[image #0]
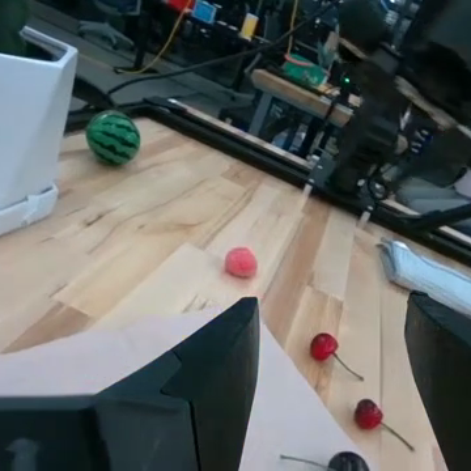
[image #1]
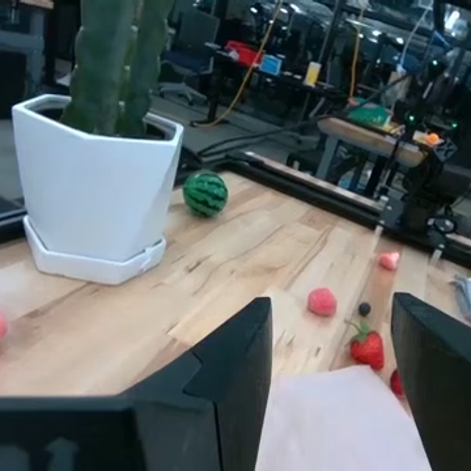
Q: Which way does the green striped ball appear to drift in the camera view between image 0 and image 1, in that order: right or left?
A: Right.
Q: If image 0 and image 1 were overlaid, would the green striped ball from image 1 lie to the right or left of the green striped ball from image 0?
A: Right.
